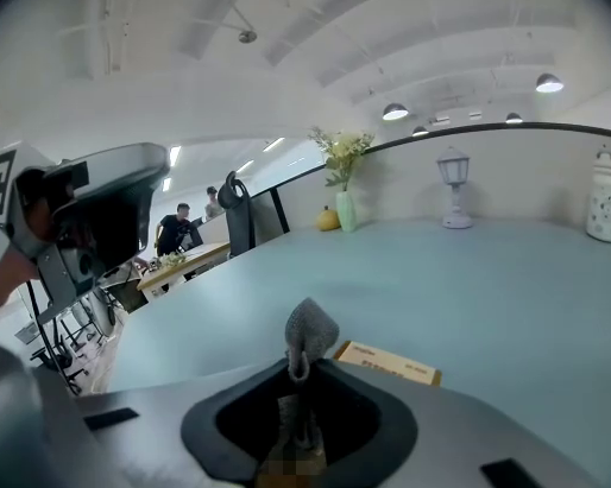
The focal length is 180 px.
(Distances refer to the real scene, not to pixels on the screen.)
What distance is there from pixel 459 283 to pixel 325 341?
0.206 m

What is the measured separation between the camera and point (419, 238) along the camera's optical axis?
0.366 meters

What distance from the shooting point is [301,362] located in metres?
0.087

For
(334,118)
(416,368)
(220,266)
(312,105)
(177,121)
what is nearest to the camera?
(416,368)

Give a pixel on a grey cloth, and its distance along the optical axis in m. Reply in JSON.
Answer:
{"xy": [309, 330], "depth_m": 0.097}

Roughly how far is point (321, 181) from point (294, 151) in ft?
16.366

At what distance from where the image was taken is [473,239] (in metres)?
0.283

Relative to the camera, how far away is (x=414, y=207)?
1.709ft

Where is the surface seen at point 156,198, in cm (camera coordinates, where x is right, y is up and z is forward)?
(-389.8, 129.8, 395.7)

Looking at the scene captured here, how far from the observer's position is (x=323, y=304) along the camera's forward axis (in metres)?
0.231

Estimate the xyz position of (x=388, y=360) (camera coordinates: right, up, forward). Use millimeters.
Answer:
(61, -83, 107)

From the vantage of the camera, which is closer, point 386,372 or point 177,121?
point 386,372

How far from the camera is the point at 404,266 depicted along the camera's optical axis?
26.7cm

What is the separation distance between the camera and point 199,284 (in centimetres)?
49.1

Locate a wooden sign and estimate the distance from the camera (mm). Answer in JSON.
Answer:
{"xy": [389, 365], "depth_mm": 103}

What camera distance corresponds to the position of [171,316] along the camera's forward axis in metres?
0.319

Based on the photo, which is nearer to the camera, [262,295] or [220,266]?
[262,295]

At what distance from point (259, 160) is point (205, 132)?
3.129 meters

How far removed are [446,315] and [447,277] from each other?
8.1 cm
